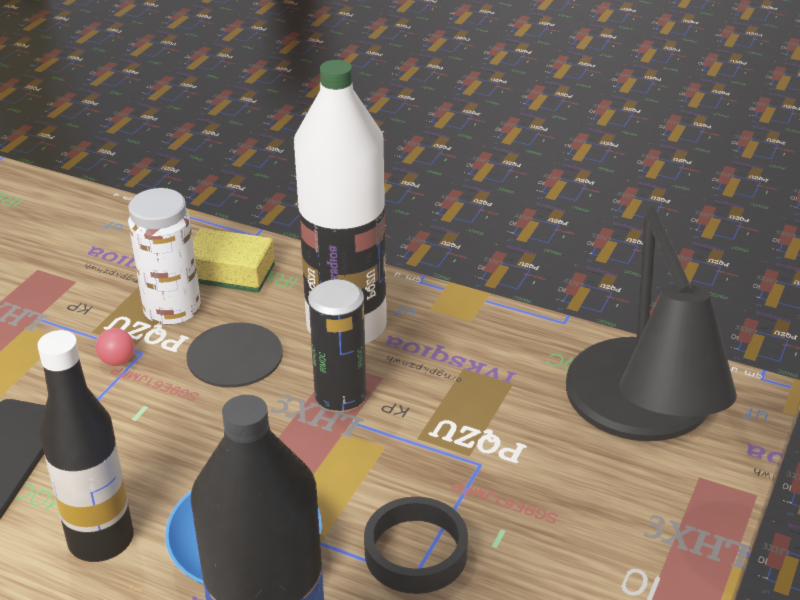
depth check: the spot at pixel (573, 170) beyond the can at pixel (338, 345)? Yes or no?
yes
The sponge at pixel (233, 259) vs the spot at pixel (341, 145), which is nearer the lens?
spot at pixel (341, 145)
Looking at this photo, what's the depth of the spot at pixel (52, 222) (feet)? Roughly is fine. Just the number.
5
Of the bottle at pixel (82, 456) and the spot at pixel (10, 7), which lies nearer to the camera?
bottle at pixel (82, 456)
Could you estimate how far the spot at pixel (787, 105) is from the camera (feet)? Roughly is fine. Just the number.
11
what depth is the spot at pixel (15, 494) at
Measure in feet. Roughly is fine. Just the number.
4
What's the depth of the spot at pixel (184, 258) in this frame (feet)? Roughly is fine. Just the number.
4
